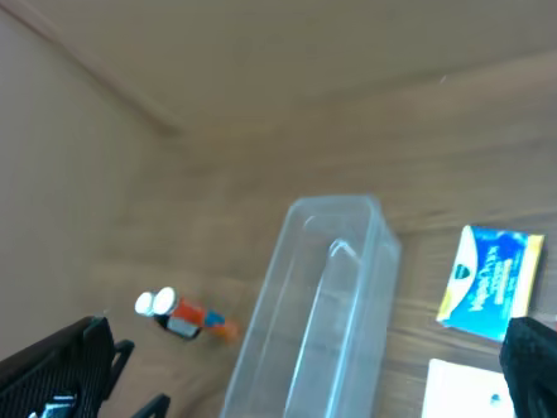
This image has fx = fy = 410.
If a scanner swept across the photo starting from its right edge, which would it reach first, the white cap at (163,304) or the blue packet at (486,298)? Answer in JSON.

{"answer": "the blue packet"}

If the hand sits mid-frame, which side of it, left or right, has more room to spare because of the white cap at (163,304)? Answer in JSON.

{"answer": "right"}

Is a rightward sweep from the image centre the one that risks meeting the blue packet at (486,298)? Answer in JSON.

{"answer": "yes"}

